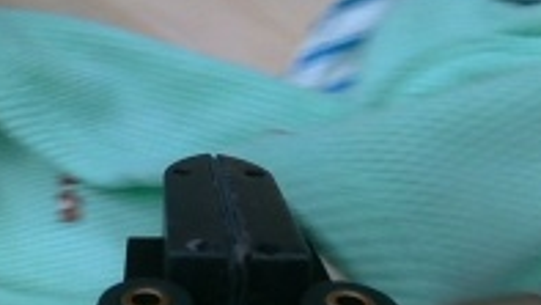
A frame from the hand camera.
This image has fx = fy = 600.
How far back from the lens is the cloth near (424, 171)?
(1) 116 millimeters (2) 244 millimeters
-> 1
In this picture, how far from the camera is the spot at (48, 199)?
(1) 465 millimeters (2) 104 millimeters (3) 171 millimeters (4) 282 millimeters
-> 3
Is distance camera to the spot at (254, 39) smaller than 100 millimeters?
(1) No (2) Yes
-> 1
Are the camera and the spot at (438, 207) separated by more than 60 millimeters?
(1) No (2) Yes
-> 2
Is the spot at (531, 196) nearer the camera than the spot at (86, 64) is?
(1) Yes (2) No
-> 1
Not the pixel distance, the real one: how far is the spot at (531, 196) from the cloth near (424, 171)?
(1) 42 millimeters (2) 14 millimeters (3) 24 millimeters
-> 3
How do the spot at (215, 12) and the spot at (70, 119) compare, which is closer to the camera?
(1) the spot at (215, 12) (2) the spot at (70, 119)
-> 2
